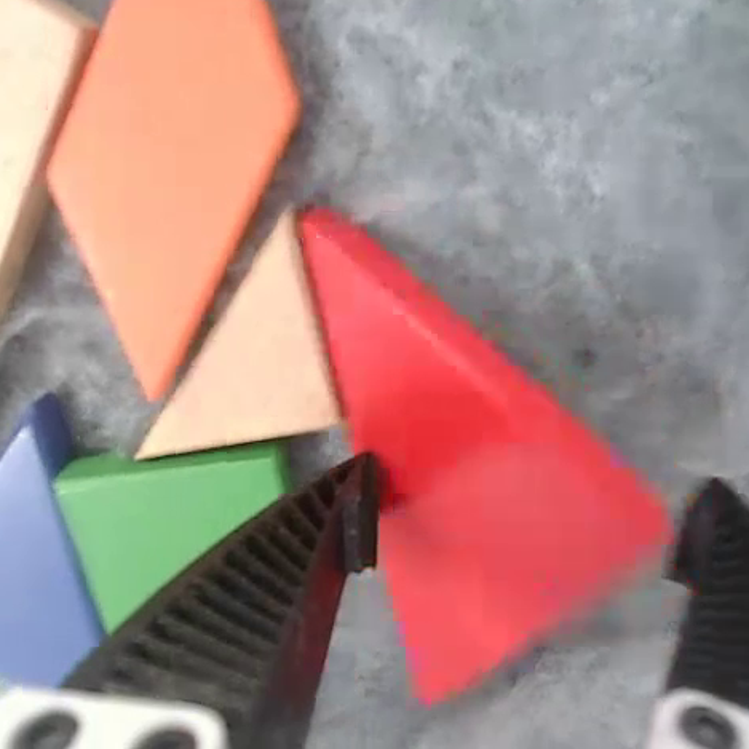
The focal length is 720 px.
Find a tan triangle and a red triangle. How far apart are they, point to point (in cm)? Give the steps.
Tan triangle: pixel (257, 382), depth ≈ 11.1 cm
Red triangle: pixel (518, 521), depth ≈ 10.6 cm
Difference across the image ≈ 4.4 cm
Depth difference = 11.1 − 10.6 = 0.5 cm
Total distance = √(difference across the image² + depth difference²) = √(4.4² + 0.5²) = 4.4 cm
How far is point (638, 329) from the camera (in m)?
0.12
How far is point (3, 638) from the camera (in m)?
0.12
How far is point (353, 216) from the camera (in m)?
0.11
